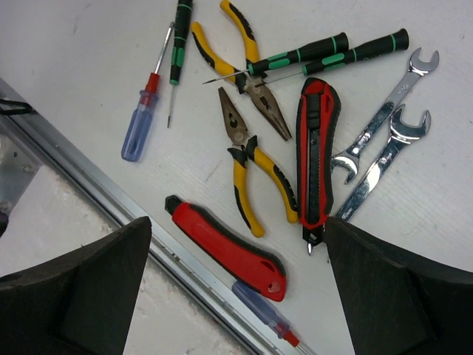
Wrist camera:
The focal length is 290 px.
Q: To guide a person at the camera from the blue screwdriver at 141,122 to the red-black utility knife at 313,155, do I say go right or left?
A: Right
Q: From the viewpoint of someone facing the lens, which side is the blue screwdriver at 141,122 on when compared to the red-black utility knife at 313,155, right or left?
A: Right
